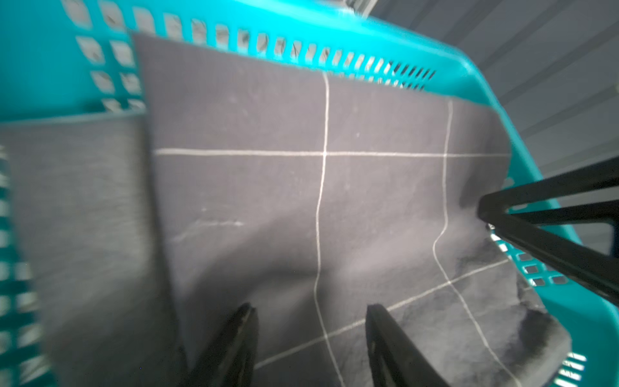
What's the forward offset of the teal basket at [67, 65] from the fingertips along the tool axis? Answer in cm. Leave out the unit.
4.3
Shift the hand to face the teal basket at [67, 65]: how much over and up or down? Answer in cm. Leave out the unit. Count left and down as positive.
10.3, -9.2
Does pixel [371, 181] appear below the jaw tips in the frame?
no
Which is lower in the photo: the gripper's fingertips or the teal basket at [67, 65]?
the gripper's fingertips
